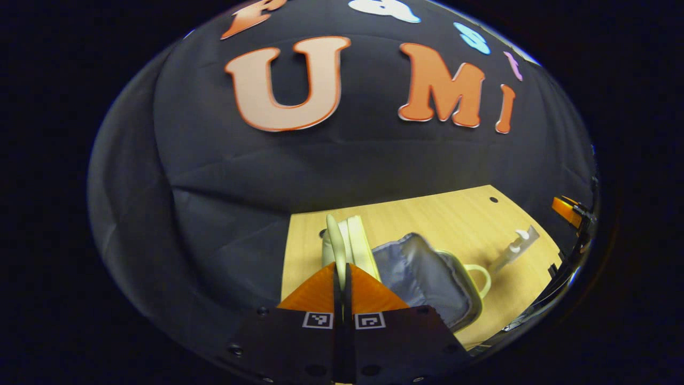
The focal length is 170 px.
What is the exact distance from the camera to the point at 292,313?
0.202ft

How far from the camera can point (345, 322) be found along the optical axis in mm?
61

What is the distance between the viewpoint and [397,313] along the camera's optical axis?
0.060 metres

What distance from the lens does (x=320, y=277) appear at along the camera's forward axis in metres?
0.108

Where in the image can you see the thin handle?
(334, 240)

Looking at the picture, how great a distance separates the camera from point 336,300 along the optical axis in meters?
0.080

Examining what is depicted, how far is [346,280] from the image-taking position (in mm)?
103

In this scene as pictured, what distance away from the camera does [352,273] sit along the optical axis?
11.6 cm

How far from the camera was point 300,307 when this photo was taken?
71mm

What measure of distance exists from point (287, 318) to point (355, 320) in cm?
3.1

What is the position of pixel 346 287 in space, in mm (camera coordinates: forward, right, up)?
(95, 3, -66)

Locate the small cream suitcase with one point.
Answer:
(422, 276)

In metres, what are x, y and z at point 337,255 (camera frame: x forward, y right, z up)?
(0.127, -0.003, -0.053)
